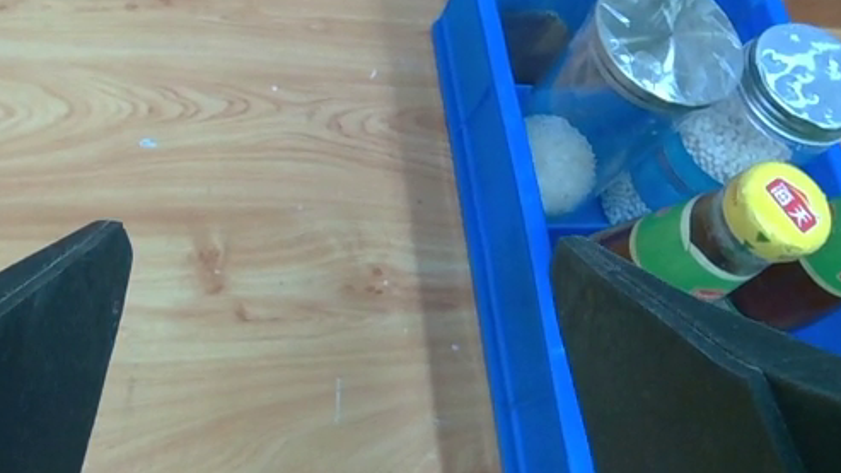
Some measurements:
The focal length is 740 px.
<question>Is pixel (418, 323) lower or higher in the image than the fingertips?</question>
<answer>In the image, pixel (418, 323) appears lower than the fingertips.</answer>
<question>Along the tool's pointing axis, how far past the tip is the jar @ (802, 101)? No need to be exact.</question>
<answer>Approximately 6 inches.</answer>
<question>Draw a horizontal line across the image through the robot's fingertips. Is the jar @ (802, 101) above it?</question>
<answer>Yes.</answer>
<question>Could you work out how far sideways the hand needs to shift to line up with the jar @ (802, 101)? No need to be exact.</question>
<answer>Roughly 8 inches to the right.</answer>
